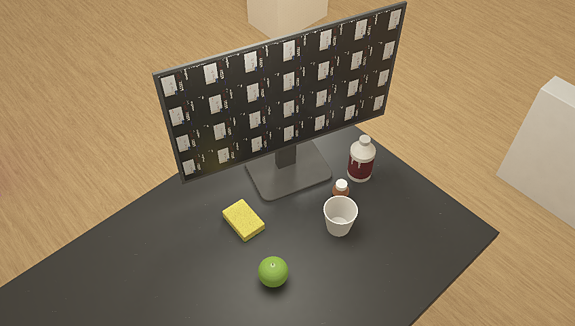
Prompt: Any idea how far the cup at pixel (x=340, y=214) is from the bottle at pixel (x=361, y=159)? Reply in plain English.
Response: About 0.16 meters apart.

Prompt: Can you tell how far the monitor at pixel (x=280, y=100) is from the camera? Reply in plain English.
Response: The camera is 1.25 meters from the monitor at pixel (x=280, y=100).

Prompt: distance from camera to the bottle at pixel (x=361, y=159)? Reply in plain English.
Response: The bottle at pixel (x=361, y=159) sits about 1.38 meters away.

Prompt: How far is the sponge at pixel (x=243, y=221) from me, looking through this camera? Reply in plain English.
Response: The camera is 1.34 meters from the sponge at pixel (x=243, y=221).

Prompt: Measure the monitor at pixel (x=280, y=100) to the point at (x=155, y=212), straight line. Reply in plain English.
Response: Roughly 0.47 meters in a straight line.

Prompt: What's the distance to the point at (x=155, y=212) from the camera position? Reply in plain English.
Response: Close to 1.40 meters.

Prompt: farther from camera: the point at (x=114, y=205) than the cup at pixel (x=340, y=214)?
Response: Yes

